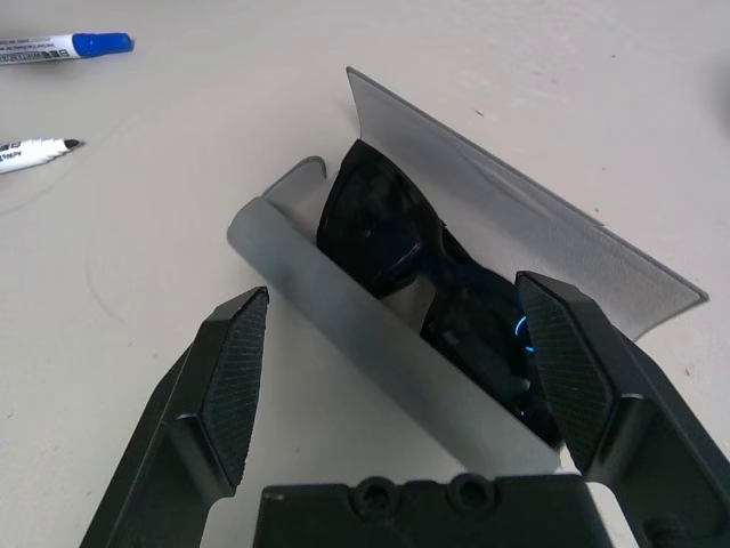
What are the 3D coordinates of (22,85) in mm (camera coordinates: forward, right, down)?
(259, -197, -110)

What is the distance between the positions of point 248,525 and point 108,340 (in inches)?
3.86

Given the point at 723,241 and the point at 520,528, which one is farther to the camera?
the point at 723,241

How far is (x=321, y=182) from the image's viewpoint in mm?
219

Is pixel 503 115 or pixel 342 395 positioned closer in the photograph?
pixel 342 395

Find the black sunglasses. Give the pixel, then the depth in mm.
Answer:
[422, 263], 166 mm

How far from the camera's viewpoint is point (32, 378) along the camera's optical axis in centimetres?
18.8

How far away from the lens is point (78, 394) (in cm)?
18.4

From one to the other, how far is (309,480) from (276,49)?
0.239 metres

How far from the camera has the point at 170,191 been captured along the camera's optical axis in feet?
0.748

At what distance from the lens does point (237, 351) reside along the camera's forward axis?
0.341ft

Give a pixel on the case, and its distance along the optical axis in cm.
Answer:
(330,303), 16.6 cm

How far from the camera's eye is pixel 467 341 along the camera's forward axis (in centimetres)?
15.2

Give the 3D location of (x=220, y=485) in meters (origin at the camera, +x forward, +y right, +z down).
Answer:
(0.090, -0.028, 0.043)

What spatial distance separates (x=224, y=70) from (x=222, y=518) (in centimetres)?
23.6

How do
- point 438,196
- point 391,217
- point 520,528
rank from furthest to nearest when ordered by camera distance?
1. point 438,196
2. point 391,217
3. point 520,528

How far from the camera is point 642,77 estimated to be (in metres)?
0.250

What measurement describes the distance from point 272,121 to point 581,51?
7.27 inches

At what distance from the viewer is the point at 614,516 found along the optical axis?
156mm
